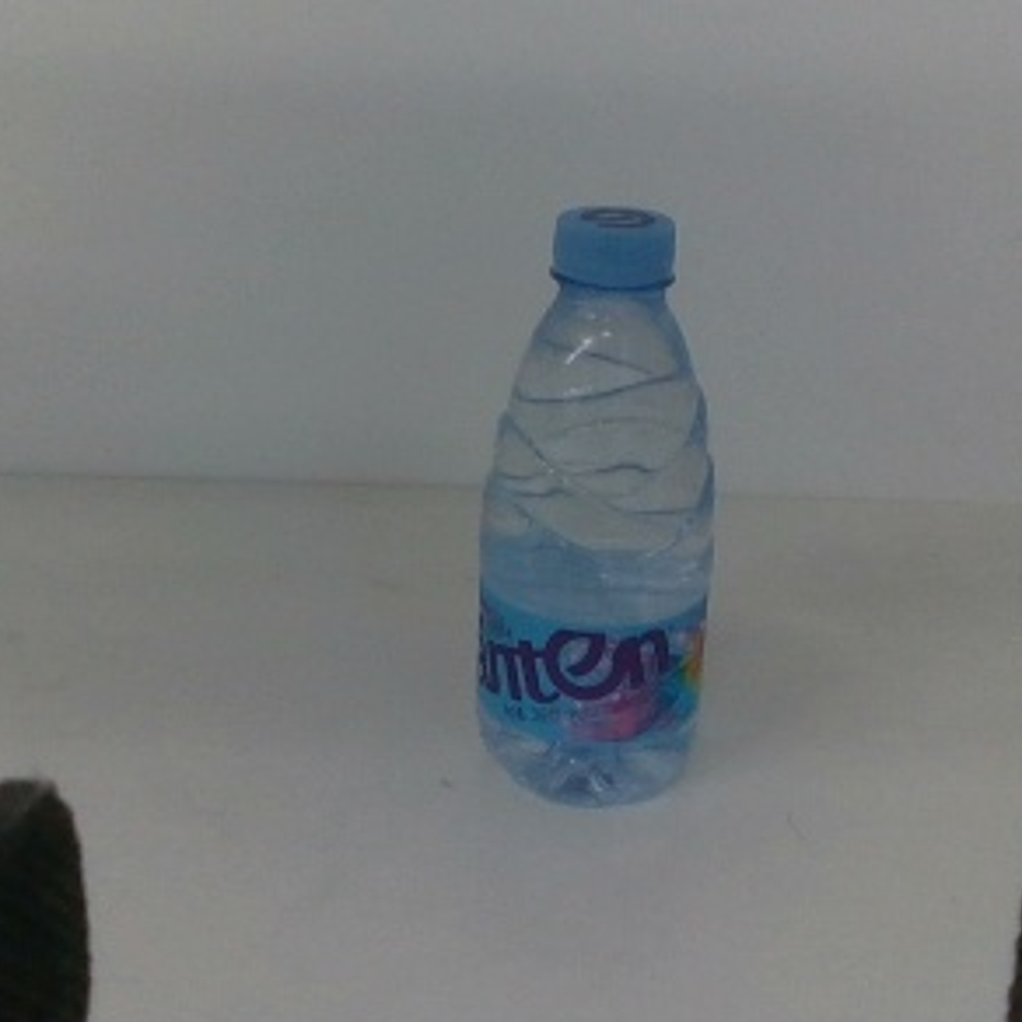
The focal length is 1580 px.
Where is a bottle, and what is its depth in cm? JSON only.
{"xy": [600, 481], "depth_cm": 42.8}
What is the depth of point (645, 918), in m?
0.414
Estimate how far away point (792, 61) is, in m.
0.607
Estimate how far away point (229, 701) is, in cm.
50.8
